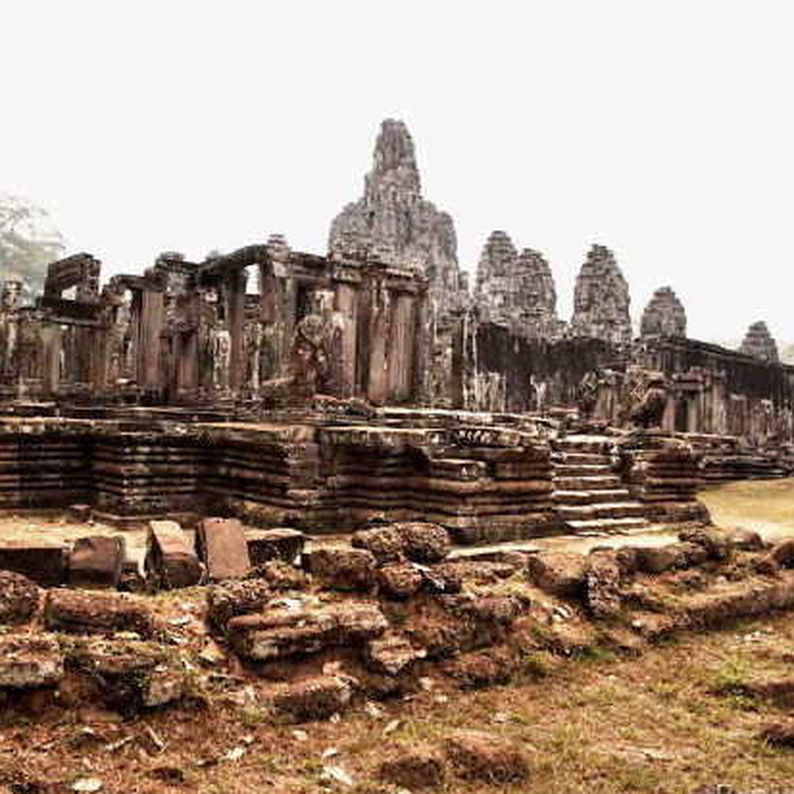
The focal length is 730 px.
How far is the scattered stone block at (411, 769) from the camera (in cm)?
329.1
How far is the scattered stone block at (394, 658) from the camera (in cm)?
427.7
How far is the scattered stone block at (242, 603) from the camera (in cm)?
432.8
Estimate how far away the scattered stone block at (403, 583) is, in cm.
482.0
